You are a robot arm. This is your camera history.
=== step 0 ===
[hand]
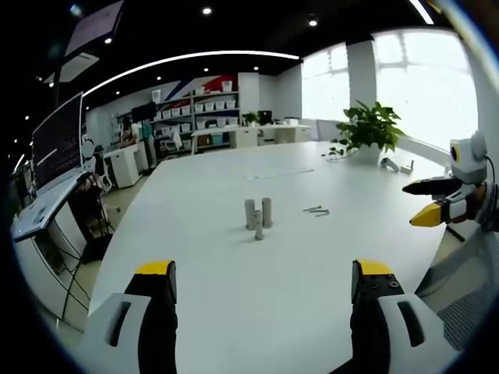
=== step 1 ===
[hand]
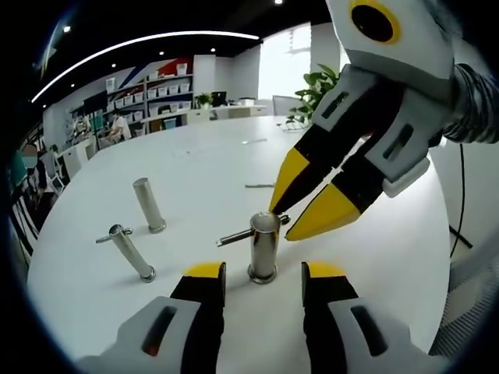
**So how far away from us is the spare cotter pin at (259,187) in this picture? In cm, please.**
About 26.8 cm.

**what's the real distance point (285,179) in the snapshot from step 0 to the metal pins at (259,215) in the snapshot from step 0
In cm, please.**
It comes to 32.3 cm.

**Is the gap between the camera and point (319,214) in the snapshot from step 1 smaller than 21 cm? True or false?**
true

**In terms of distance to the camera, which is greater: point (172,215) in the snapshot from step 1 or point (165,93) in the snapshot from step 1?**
That would be point (165,93) in the snapshot from step 1.

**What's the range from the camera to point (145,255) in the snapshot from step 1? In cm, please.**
Point (145,255) in the snapshot from step 1 sits about 13.7 cm away.

